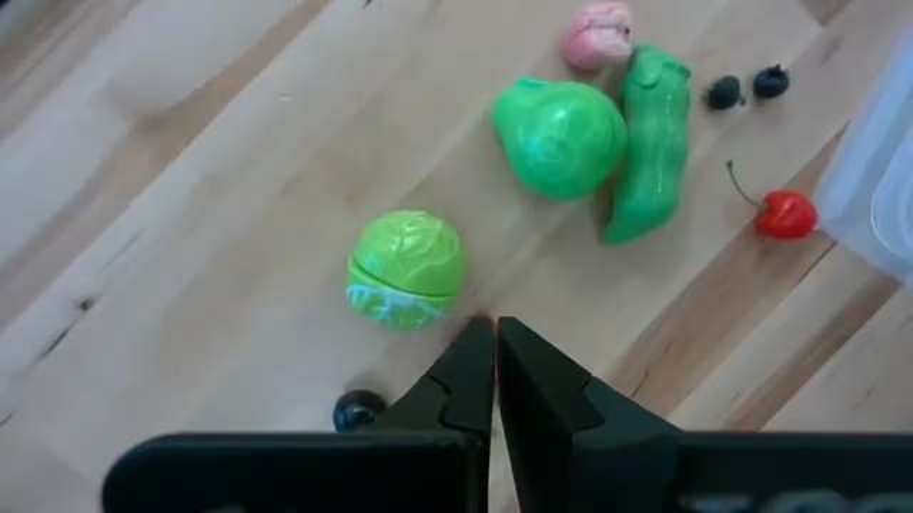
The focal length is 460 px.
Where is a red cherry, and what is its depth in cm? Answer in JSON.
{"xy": [785, 214], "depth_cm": 21.9}
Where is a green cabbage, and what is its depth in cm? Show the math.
Position in the image: (407, 268)
Edges: (380, 321), (433, 215)
Apparent size = sqrt((433 - 380)^2 + (321 - 215)^2) = 119 px
True size: about 4.9 cm
Depth = focal length * true size / apparent size = 460 * 4.9 / 119 = 18.9 cm
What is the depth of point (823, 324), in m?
0.247
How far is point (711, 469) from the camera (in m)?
0.036
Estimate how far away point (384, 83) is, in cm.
21.7
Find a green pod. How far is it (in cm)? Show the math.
Position in the image: (649, 143)
Edges: (641, 234), (662, 50)
Apparent size = sqrt((662 - 641)^2 + (234 - 50)^2) = 185 px
True size: about 8.3 cm
Depth = focal length * true size / apparent size = 460 * 8.3 / 185 = 20.6 cm
